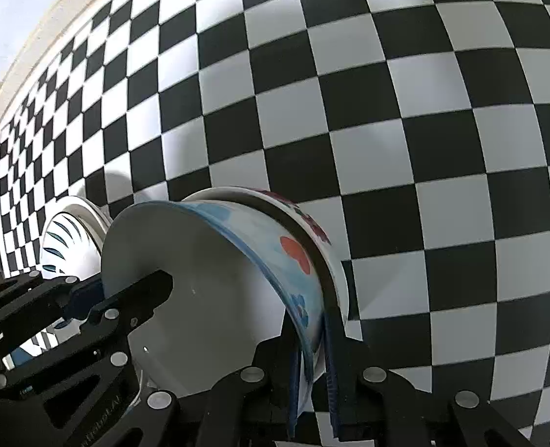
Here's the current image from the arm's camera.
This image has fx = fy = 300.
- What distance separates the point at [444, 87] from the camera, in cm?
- Approximately 13.7 centimetres.
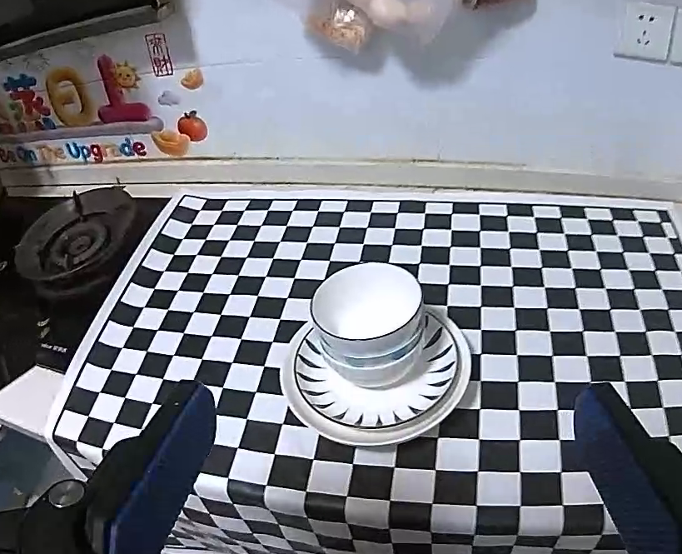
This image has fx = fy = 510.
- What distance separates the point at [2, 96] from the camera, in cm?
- Approximately 88.6 centimetres.
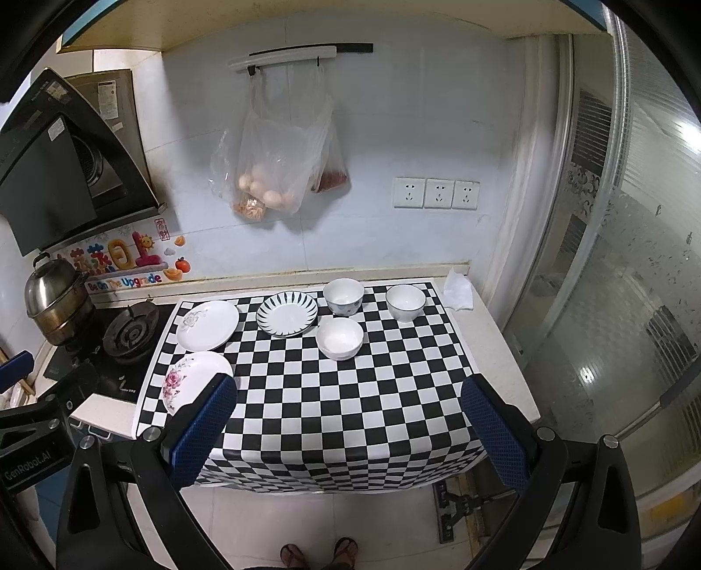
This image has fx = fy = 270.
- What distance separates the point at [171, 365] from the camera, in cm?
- Approximately 59.5 centimetres.
